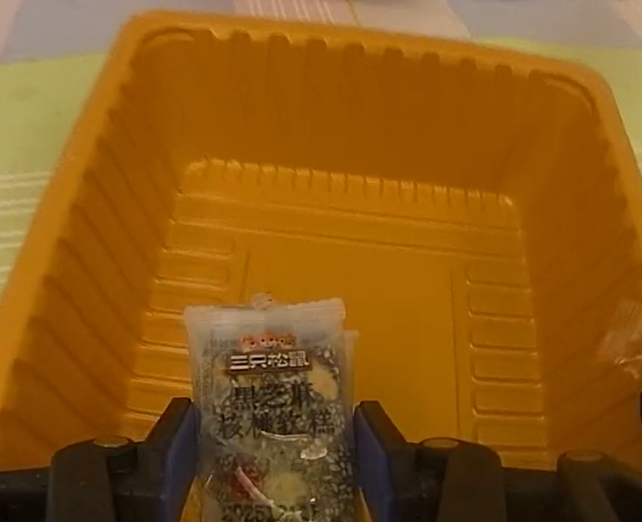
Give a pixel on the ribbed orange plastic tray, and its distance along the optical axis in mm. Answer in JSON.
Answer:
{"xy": [83, 192], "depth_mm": 206}

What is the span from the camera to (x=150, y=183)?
25.8 centimetres

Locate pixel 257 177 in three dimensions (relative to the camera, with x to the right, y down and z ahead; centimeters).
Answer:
(-2.9, -3.8, 29.7)

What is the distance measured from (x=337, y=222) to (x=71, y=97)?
0.539 ft

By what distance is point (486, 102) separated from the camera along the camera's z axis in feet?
0.909

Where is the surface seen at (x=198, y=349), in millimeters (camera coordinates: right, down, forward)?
(-29, 21, 156)

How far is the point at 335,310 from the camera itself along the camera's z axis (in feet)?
0.535

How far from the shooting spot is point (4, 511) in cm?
8.7

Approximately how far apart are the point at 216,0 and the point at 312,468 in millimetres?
345

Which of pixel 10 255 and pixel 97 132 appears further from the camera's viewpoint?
pixel 10 255

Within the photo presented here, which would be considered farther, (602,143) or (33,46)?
(33,46)

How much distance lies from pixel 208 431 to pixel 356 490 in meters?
0.036

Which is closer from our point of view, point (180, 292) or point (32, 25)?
point (180, 292)

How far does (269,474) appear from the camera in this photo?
0.458 feet

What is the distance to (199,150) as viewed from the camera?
0.295m

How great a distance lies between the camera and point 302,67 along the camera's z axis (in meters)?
0.270

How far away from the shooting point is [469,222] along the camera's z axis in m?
0.293

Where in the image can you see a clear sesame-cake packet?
(267, 402)

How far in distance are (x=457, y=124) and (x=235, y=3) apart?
0.196 meters
